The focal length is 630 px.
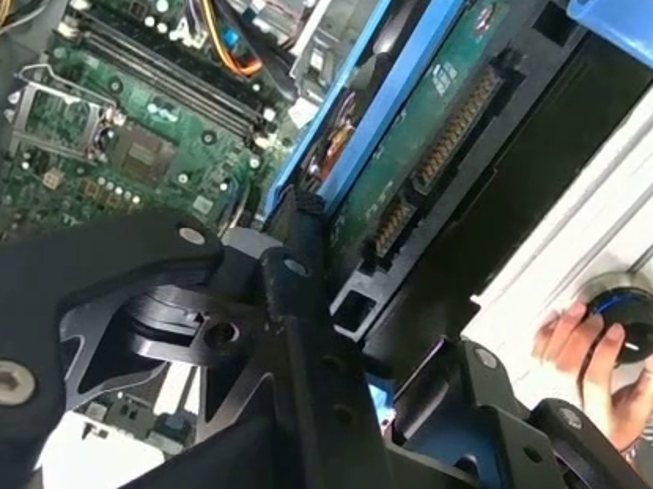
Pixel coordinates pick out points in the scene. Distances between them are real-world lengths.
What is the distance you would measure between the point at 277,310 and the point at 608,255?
1.588ft

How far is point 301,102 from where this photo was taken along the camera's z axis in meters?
0.39

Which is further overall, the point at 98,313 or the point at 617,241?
the point at 617,241

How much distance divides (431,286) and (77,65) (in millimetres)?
400

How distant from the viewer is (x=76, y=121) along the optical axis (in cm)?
46.6

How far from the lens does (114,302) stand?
9.1 centimetres

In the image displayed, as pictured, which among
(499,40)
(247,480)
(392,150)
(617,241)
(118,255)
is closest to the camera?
(247,480)

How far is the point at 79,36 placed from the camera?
427 millimetres

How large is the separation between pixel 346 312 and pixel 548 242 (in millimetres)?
427

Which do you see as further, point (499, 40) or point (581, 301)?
point (581, 301)

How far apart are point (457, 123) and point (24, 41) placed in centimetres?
43.0

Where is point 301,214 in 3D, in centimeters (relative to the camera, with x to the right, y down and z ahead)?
(-0.6, -0.7, 15.3)

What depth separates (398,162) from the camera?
0.13 metres

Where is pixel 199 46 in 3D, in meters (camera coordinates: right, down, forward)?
(-0.085, -0.131, 0.422)

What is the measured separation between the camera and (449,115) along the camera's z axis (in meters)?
0.12

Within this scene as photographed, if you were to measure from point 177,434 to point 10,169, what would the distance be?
0.25m

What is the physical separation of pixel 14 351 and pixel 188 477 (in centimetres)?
2.4

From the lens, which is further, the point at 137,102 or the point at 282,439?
the point at 137,102

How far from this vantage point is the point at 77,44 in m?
0.43

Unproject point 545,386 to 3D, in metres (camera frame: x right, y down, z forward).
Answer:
(0.192, 0.124, 0.542)

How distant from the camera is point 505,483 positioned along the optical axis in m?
0.08

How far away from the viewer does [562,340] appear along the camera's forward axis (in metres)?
0.52

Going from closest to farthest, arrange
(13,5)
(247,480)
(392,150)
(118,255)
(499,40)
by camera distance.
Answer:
(247,480) → (118,255) → (499,40) → (392,150) → (13,5)
